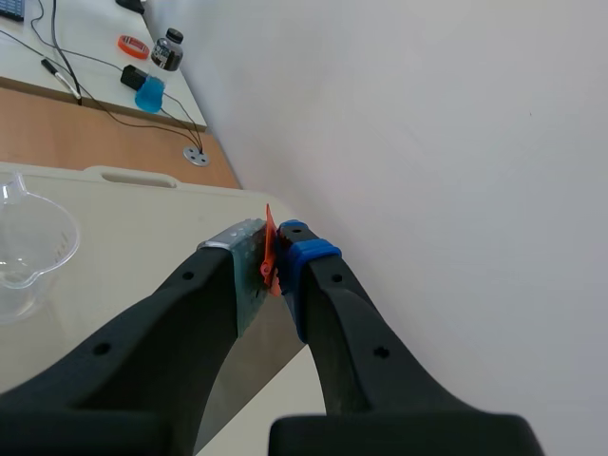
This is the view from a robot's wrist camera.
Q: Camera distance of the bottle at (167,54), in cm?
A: Around 90.0 cm.
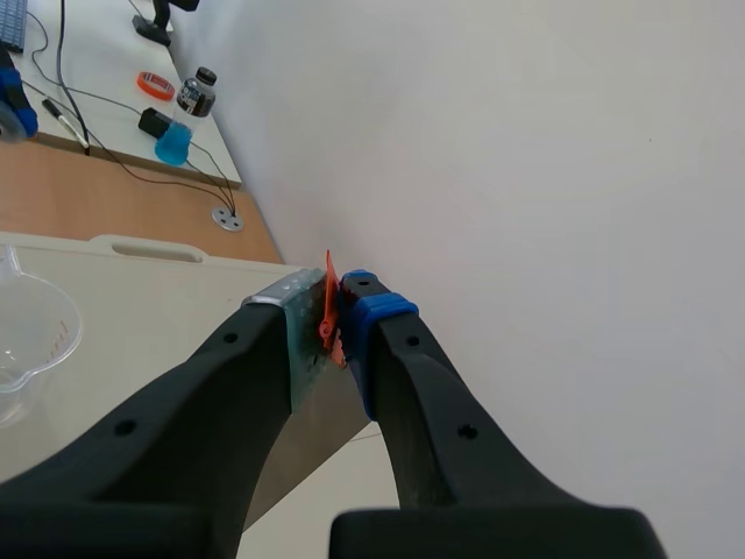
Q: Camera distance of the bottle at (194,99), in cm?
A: Around 92.3 cm.
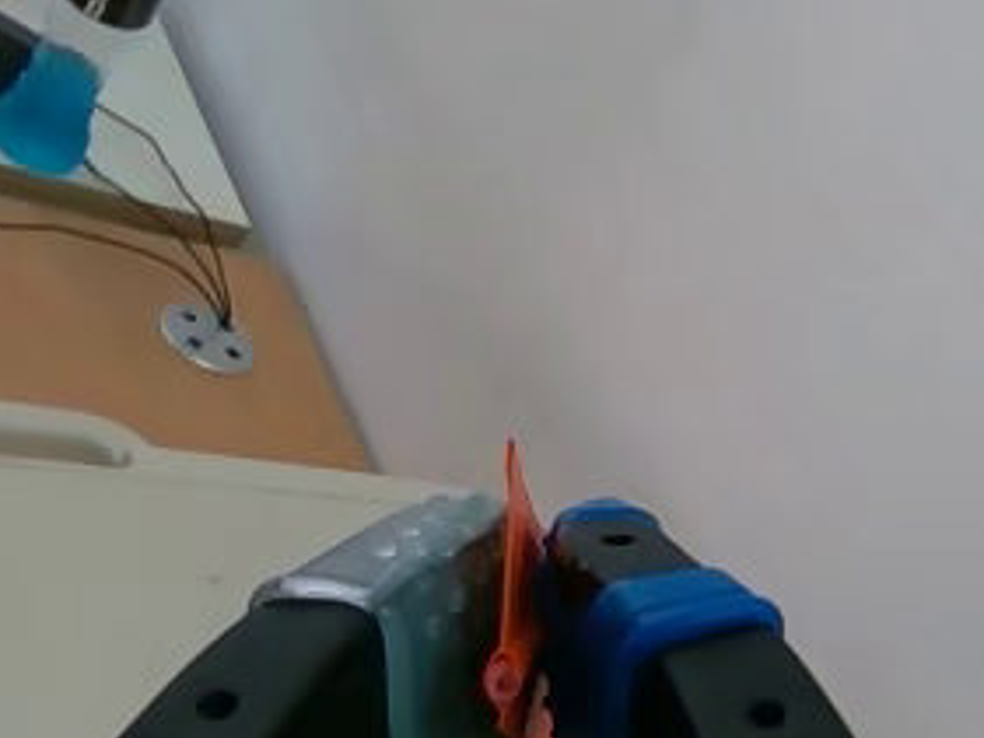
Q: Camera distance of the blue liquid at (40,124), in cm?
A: Around 99.4 cm.
